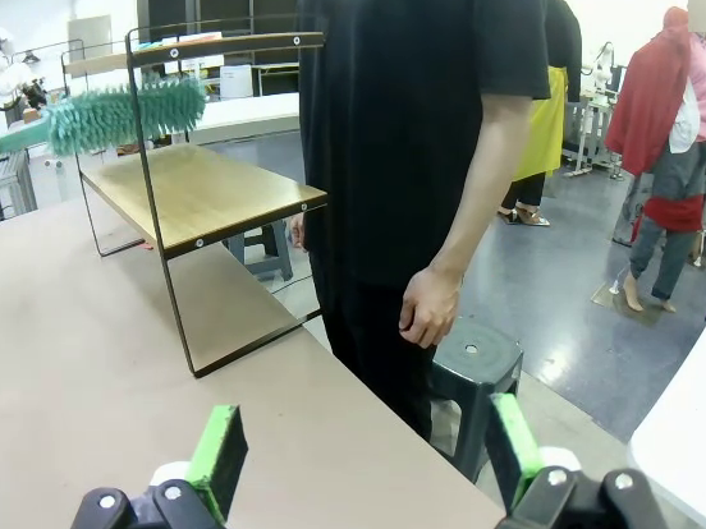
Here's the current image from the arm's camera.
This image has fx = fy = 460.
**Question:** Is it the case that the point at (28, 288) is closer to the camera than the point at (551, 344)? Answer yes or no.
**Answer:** Yes.

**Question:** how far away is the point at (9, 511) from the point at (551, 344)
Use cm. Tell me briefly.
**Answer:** 196 cm or so.

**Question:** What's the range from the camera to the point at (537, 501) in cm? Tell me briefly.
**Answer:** Maybe 9 cm.

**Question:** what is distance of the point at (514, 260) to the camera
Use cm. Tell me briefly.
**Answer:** It's 258 cm away.

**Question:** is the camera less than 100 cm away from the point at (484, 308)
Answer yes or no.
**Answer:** No.

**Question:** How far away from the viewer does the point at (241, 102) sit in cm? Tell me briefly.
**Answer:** 226 cm or so.

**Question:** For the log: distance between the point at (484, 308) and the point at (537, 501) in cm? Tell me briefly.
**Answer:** Straight line: 214 cm.

